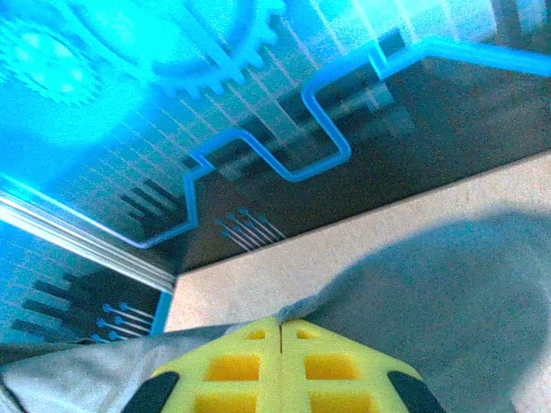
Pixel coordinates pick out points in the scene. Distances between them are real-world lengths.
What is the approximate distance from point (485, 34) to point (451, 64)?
0.043m

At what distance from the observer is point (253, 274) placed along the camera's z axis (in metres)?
0.751

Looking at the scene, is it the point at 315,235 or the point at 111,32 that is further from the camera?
the point at 315,235

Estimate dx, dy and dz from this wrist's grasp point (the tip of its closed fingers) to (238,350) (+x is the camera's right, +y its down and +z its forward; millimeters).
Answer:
(-10, -5, -22)

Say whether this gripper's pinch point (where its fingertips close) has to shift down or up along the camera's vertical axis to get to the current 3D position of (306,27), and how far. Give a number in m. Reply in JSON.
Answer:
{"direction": "up", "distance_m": 0.246}

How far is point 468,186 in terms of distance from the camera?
541mm

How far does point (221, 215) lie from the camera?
70.2cm

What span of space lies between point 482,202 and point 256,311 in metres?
0.452

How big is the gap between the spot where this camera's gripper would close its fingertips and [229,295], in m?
0.698

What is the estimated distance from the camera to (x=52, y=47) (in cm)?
43.6

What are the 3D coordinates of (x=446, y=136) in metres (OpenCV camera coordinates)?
(0.247, -0.107, 0.488)

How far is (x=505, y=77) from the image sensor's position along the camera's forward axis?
16.15 inches

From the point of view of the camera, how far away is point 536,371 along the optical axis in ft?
1.224

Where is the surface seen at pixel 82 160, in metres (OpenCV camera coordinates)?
(-0.353, -0.090, 0.607)

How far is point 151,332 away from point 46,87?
0.653 metres

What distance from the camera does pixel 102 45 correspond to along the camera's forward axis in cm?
42.6

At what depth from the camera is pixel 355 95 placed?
451 mm

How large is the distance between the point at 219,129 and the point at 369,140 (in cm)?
23.0

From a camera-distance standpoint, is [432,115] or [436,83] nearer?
[436,83]

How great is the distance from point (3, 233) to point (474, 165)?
92.2cm

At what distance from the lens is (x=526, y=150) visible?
1.622 feet

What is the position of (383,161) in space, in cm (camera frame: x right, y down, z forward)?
(17.1, -7.8, 53.9)

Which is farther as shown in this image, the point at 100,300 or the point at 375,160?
the point at 100,300

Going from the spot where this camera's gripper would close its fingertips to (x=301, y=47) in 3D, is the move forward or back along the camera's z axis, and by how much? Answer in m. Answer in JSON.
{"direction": "forward", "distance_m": 0.314}

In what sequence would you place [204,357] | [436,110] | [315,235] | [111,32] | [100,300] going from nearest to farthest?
1. [204,357]
2. [111,32]
3. [436,110]
4. [315,235]
5. [100,300]

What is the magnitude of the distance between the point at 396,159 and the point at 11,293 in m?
0.797

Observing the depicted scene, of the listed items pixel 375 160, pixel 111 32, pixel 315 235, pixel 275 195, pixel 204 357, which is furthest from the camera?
pixel 315 235
